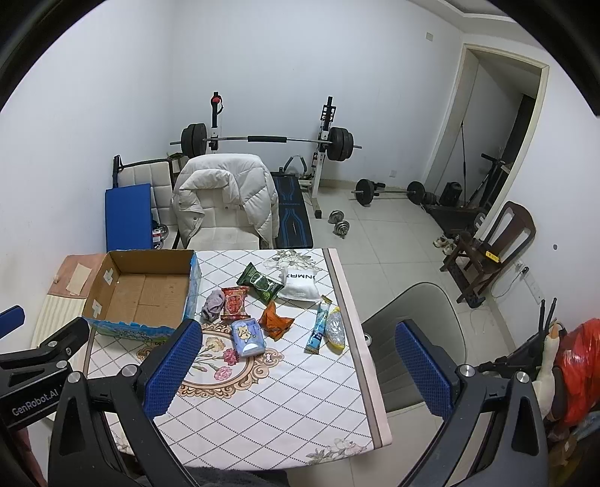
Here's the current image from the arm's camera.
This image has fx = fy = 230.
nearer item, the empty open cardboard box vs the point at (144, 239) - The empty open cardboard box.
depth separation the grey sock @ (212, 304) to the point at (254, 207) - 62 cm.
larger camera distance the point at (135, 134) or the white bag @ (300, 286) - The point at (135, 134).
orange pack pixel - (275, 321)
